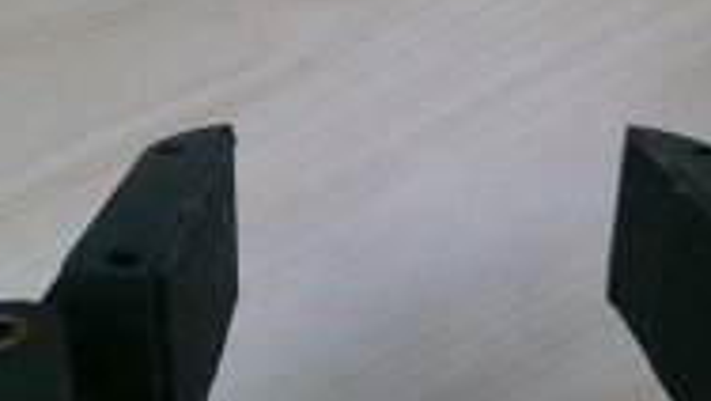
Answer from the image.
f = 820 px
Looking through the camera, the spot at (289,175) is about 163 millimeters away.
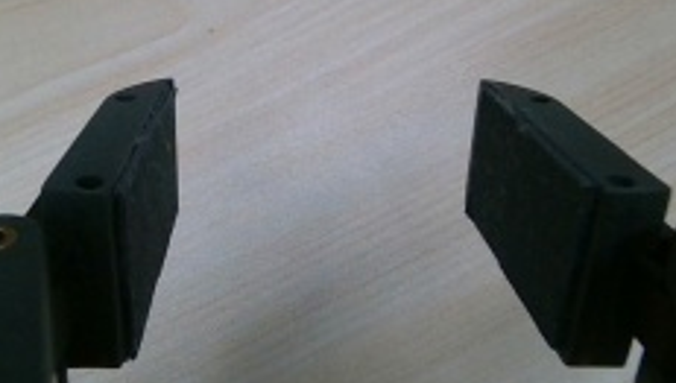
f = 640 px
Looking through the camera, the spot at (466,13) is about 171 millimeters away.
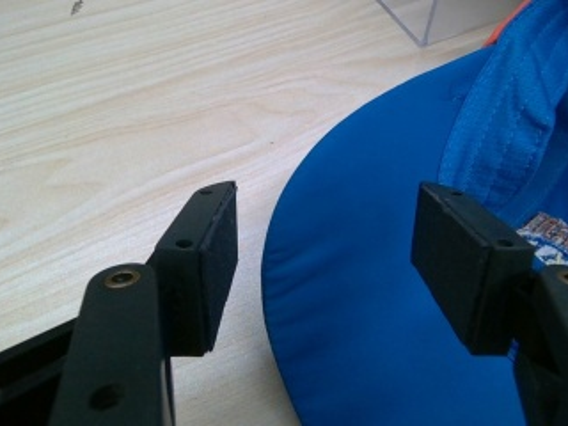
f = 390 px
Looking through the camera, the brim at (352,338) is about 125 millimeters away.
